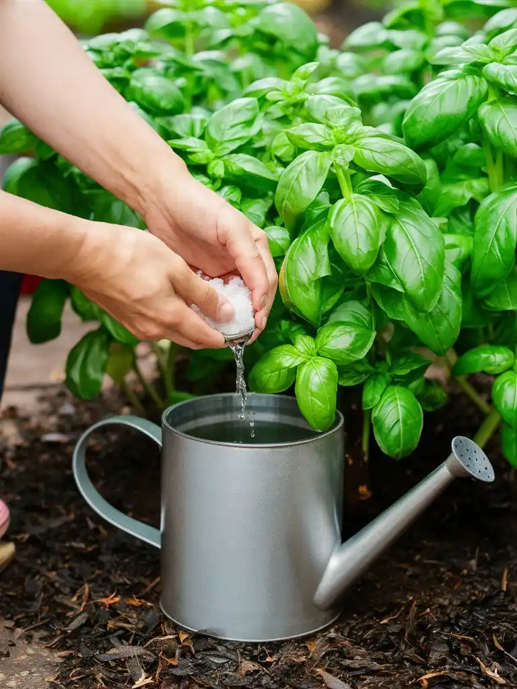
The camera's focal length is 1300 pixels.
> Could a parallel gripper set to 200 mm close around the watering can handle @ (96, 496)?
yes
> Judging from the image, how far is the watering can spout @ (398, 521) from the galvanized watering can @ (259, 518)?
approx. 128 mm
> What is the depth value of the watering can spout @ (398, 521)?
approx. 1196 mm
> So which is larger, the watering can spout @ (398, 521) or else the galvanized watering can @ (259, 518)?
the galvanized watering can
